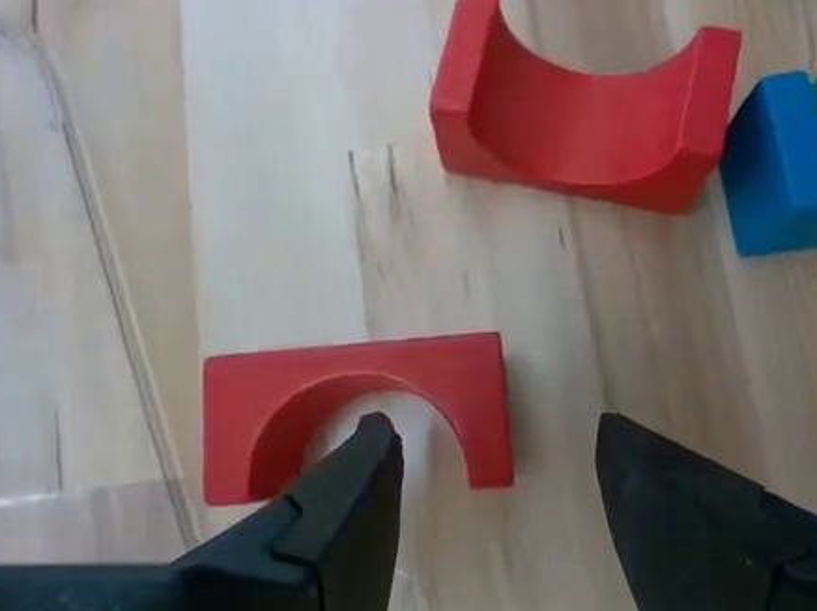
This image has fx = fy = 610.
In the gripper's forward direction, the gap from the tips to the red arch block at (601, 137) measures 5.1 cm.
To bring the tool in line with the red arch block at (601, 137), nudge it right.
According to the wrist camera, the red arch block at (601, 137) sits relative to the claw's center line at 5.2 cm up.
